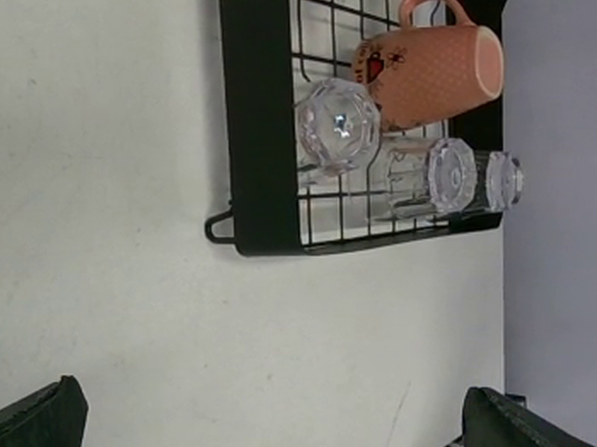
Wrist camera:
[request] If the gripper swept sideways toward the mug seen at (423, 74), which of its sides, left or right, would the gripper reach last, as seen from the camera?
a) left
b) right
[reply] b
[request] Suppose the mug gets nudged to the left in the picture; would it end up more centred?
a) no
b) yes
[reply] b
